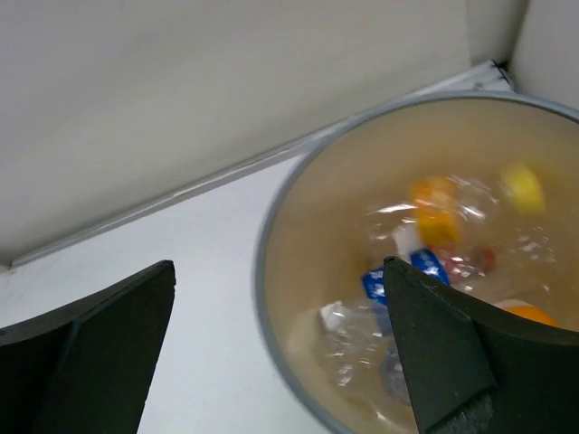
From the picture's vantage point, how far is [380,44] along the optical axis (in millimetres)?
529

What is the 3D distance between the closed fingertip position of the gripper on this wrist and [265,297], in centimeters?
10.2

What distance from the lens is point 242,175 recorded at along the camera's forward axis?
0.666 meters

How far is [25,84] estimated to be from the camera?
519mm

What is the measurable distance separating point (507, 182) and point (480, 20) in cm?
36.6

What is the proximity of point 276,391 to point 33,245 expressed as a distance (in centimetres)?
75.3

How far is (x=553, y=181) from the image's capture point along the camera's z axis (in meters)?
0.246

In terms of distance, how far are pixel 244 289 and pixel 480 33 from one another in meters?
0.527

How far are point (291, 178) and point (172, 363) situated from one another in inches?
16.06

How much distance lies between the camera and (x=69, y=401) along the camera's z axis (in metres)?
0.078

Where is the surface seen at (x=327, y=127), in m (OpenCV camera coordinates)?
(0.064, -0.166, 0.642)

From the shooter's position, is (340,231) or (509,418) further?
(340,231)

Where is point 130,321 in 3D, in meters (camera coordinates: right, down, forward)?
(-0.049, 0.031, 0.108)

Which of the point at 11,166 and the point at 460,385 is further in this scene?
the point at 11,166

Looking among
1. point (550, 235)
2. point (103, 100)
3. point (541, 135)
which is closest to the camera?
point (541, 135)

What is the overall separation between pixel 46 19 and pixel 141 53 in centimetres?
11.4

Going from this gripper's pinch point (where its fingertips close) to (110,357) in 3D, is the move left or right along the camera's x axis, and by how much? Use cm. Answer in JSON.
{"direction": "left", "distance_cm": 4.4}

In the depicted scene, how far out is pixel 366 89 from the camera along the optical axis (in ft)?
1.944

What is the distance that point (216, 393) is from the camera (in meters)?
0.492

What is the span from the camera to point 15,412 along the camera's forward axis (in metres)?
0.064

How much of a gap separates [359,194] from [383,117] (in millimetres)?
77

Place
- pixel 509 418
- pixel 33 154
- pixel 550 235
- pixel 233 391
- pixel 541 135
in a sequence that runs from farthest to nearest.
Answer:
pixel 33 154 → pixel 233 391 → pixel 550 235 → pixel 541 135 → pixel 509 418

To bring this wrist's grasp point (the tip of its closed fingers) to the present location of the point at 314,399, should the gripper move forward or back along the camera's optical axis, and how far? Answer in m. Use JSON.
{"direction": "forward", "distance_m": 0.055}

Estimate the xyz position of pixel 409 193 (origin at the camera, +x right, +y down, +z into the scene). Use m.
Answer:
(0.110, -0.024, 0.334)

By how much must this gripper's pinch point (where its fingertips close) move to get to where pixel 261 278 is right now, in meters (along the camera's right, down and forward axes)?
(-0.015, 0.022, 0.101)

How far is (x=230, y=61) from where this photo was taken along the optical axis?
526mm

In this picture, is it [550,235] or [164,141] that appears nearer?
[550,235]
